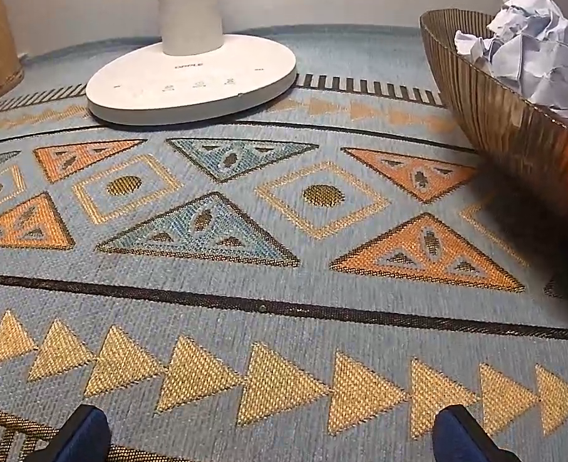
is the surface at (272, 63) nearer to camera compared to the surface at (208, 235)
Reply YES or NO. Answer: NO
the depth at the surface at (25, 428)? Use a full sentence. Answer: In this image, the depth of the surface at (25, 428) is roughly 3.8 inches.
Estimate depth: the surface at (529, 201). Tell me briefly. Answer: The depth of the surface at (529, 201) is 7.5 inches.
Depth to the surface at (307, 102), please. Use a full sentence. Answer: The photo places the surface at (307, 102) at a depth of 10.0 inches.
how about the surface at (535, 368), is it farther than 2 inches from the camera
Reply YES or NO. Answer: YES
How far away does the surface at (268, 453) sit from the point where this was shot? Use a full sentence. Answer: In this image, the depth of the surface at (268, 453) is roughly 3.9 inches.
